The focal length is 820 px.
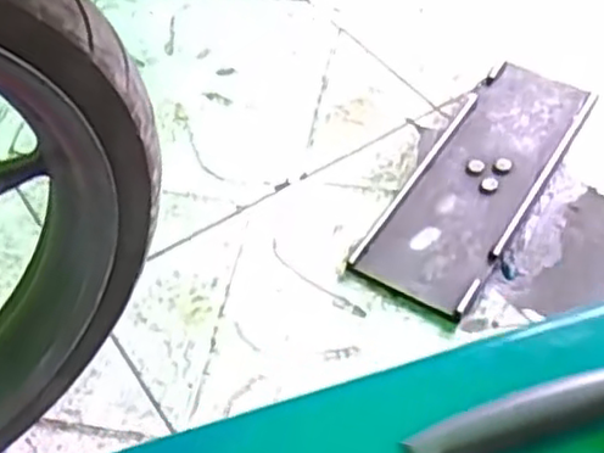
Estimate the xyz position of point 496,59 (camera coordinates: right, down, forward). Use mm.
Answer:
(273, -236, 1154)

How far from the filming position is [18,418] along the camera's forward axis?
0.710 m

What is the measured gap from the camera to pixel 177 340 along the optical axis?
2.801 feet

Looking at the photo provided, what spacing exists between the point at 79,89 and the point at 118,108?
4.0cm

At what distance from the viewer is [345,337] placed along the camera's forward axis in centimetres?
84.9

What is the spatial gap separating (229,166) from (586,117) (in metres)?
0.458

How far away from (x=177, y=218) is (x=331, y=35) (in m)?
0.391

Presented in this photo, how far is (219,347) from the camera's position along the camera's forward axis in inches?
33.43

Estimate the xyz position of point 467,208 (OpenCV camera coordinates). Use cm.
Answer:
(19.0, -2.0, 94.3)

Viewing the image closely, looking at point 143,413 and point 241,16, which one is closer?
point 143,413

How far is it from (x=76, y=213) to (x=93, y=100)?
0.454 ft

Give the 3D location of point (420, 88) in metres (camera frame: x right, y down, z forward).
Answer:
(0.158, -0.184, 1.090)

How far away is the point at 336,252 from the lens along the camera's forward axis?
913 mm

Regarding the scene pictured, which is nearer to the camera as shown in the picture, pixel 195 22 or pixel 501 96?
pixel 501 96

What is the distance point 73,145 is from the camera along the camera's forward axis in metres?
0.571

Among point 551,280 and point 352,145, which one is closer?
point 551,280

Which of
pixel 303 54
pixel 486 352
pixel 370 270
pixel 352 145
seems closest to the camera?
pixel 486 352

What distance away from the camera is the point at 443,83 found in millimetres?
1100

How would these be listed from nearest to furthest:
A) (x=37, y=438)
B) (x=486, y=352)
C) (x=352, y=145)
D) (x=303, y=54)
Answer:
(x=486, y=352)
(x=37, y=438)
(x=352, y=145)
(x=303, y=54)

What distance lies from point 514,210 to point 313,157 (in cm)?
24.9

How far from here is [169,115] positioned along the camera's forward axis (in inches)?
42.06

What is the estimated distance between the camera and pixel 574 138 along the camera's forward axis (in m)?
1.022

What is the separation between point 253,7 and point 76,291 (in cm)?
68.1
